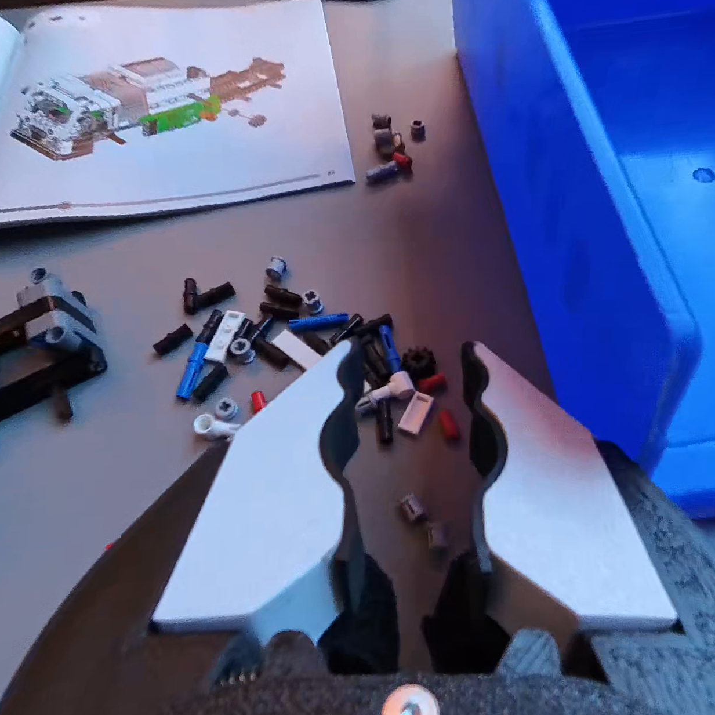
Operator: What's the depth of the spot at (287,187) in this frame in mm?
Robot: roughly 244 mm
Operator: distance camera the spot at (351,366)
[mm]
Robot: roughly 122 mm
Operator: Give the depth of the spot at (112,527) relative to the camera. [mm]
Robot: roughly 173 mm
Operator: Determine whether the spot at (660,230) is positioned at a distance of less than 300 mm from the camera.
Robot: yes
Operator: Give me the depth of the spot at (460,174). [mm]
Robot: roughly 232 mm
